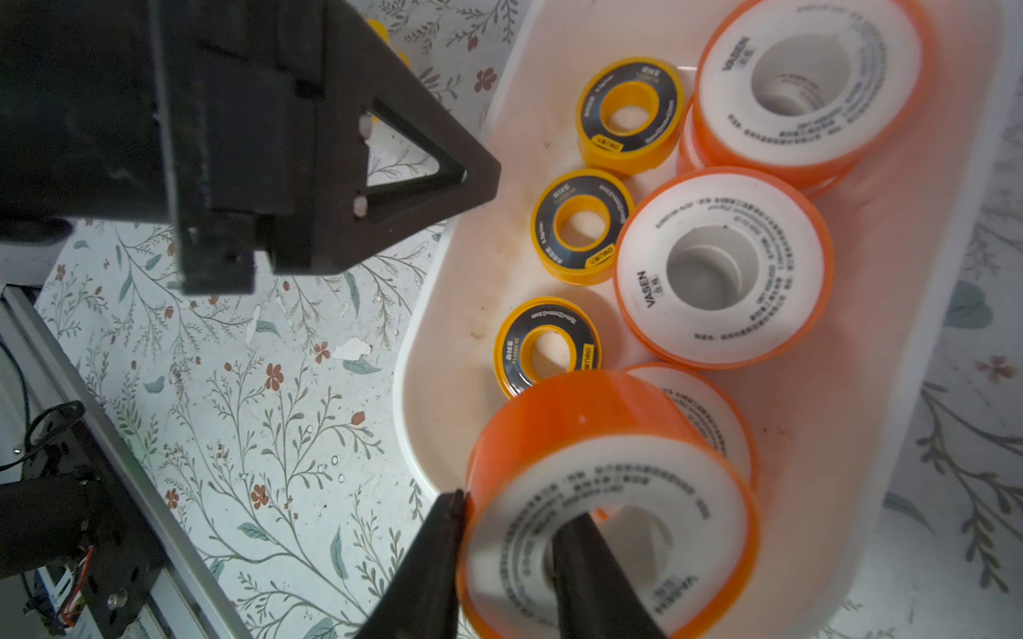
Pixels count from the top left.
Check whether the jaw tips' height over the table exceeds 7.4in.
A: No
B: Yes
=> A: No
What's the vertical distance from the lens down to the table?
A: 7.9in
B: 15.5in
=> A: 7.9in
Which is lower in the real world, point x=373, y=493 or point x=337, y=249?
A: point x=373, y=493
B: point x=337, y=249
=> A: point x=373, y=493
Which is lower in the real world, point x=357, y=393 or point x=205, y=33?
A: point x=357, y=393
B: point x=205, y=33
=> A: point x=357, y=393
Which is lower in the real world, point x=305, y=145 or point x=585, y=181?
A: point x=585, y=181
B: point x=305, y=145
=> A: point x=585, y=181
